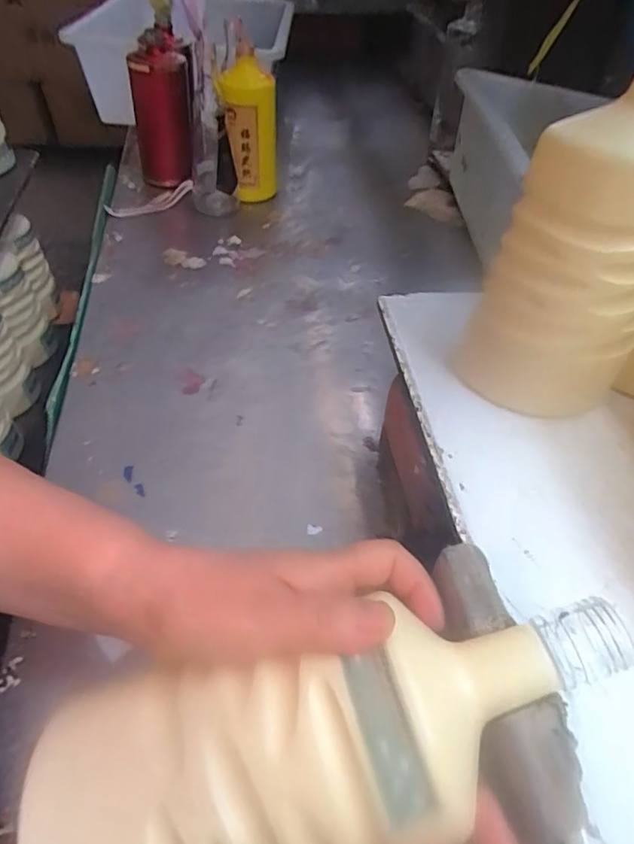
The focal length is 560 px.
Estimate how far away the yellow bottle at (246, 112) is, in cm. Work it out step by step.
Endpoints: (233, 23), (268, 200)
Physical size: about 24.7 cm
Apparent size = sqrt((268 - 233)^2 + (200 - 23)^2) = 180 px
Distance from the camera = focal length * physical size / apparent size = 560 * 24.7 / 180 = 76.8 cm
